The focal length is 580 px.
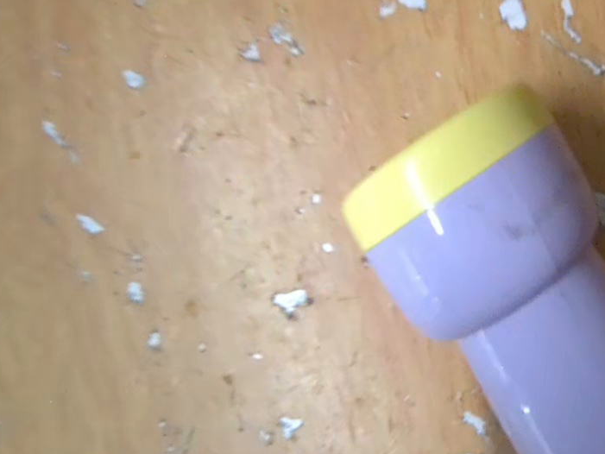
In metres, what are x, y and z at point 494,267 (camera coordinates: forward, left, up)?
(0.099, -0.033, -0.007)

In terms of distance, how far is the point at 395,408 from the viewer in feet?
0.48

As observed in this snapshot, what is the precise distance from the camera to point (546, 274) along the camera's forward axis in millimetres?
97

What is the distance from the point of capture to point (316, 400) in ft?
0.51

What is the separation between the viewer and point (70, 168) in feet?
0.57

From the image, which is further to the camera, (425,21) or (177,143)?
(177,143)

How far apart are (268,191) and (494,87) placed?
0.200 feet

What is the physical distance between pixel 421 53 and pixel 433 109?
1.3cm

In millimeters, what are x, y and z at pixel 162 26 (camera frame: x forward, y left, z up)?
(162, 32, 47)

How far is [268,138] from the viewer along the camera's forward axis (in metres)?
0.15

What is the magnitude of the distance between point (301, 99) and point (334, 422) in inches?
2.93

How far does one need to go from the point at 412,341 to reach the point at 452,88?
0.192 ft

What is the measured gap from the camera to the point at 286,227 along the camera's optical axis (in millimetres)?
155

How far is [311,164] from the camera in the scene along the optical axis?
15.1 centimetres

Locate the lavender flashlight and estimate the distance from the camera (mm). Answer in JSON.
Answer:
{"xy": [545, 348], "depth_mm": 100}

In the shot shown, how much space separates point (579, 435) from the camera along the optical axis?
99 mm

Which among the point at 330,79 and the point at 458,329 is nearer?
the point at 458,329
